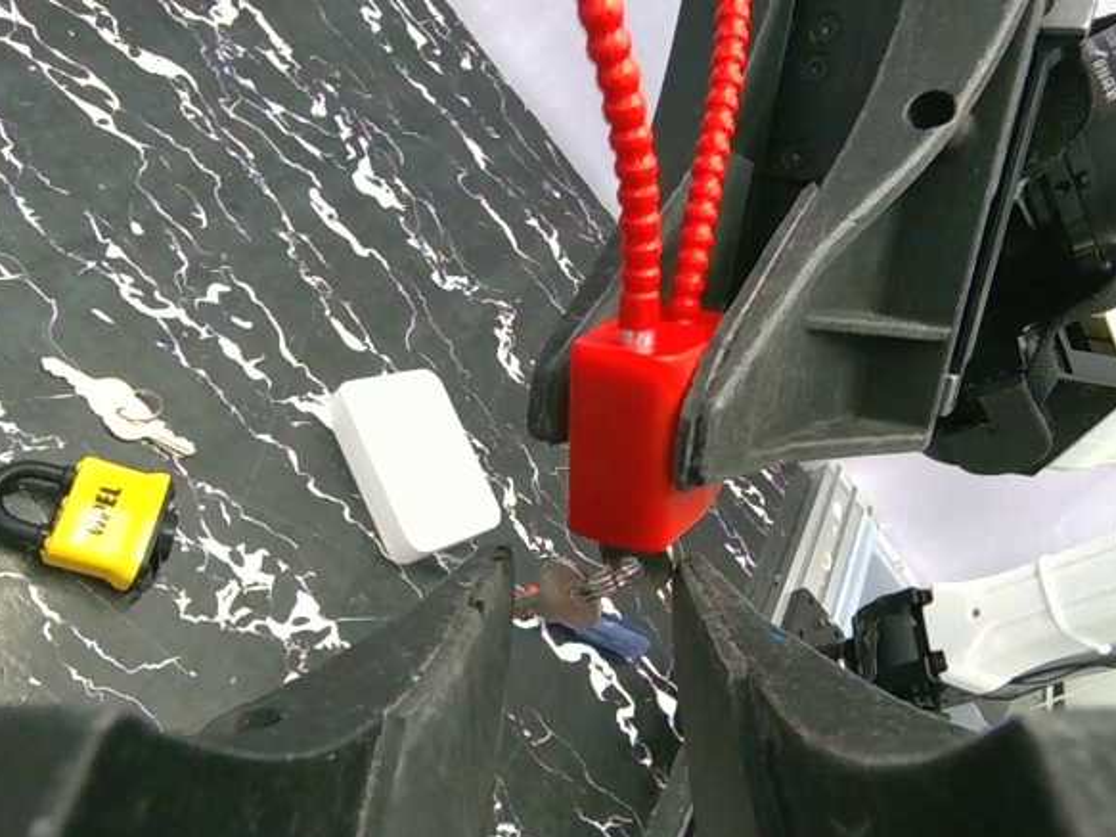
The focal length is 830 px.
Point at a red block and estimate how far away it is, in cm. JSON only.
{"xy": [630, 512], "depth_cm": 12.3}
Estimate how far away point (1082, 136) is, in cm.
21.1
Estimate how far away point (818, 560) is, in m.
0.773
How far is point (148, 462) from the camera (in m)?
0.382
